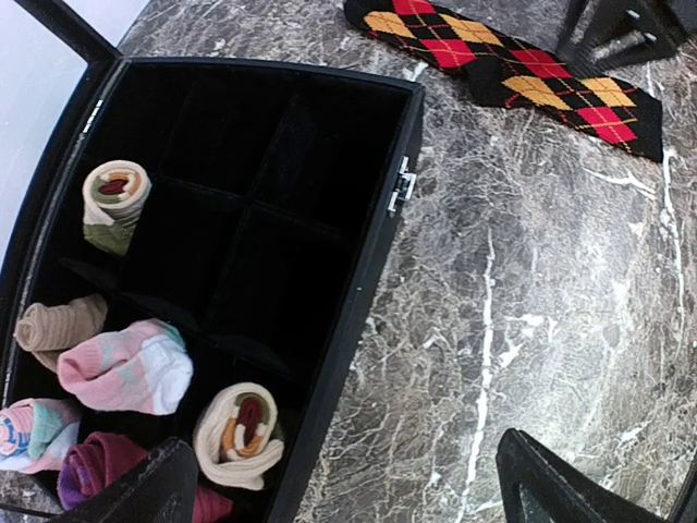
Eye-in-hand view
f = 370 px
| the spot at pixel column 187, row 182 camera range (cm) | 23 |
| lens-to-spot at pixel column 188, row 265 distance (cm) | 26 |
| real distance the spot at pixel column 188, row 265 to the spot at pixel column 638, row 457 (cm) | 37 |
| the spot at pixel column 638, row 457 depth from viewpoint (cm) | 19 |
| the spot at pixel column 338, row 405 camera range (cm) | 24 |
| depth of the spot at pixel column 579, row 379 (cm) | 21 |
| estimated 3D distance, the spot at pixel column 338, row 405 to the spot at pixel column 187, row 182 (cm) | 18 |
